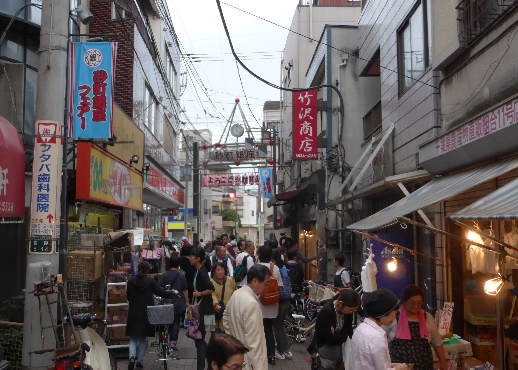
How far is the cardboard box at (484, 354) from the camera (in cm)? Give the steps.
Edge pixels: (472, 354), (497, 354)
Real size ≈ 37.9 cm
Size in the image = 497 - 472 = 25 px
Focal length ≈ 470 px
Distance = focal length × real size / size in the image = 470 × 37.9 / 25 = 712.5 cm
